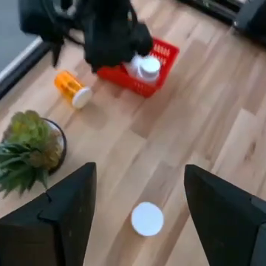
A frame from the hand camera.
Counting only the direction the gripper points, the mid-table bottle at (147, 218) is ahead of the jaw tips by 178 mm.
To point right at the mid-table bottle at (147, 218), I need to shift 25 mm right and 169 mm down.
